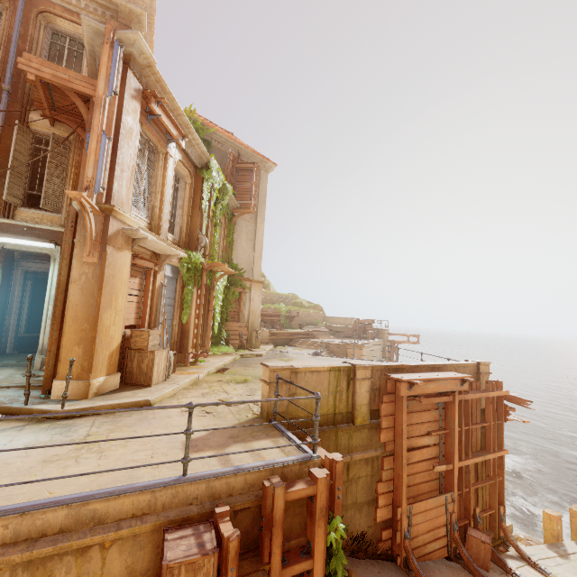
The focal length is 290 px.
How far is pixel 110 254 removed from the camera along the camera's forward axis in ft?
23.4

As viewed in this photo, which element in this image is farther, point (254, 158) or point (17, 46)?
point (254, 158)

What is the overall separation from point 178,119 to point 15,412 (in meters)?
9.66

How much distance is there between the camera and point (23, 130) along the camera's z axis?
9.20m

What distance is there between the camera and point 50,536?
10.4 ft

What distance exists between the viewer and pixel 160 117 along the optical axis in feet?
29.4

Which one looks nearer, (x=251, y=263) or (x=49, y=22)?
(x=49, y=22)

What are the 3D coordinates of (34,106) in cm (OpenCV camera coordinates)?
(-834, -597, 948)

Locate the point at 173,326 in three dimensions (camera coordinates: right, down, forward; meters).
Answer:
(-4.67, 1.56, 11.72)

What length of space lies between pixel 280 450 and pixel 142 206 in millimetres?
8453

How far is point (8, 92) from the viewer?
8945mm

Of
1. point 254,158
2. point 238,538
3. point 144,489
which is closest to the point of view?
point 238,538

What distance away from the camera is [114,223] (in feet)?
23.7

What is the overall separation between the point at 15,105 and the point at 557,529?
22742mm

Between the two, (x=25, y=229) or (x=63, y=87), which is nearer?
(x=63, y=87)

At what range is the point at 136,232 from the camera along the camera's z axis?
758 centimetres

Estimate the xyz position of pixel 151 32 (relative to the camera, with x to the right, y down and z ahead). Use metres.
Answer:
(-7.29, -13.55, 15.29)

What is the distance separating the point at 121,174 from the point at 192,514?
7.69 metres

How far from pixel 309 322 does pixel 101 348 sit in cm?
2487

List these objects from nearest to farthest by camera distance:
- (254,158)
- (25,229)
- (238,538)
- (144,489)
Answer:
(238,538) → (144,489) → (25,229) → (254,158)

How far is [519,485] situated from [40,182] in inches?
1312

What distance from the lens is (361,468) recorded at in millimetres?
7246

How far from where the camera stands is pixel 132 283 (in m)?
8.88
